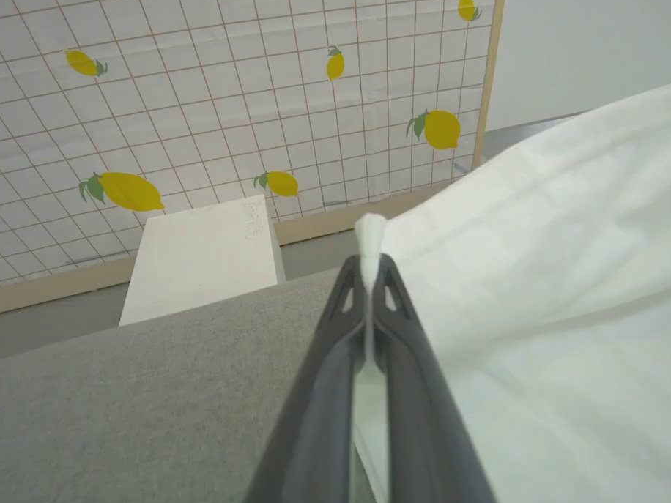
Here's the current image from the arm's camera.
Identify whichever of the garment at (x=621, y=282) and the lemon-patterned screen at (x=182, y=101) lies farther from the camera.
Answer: lemon-patterned screen
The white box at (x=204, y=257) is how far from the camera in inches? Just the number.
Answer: 23.9
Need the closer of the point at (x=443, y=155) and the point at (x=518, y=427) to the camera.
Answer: point at (x=518, y=427)
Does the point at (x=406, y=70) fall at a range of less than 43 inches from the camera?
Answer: Yes.
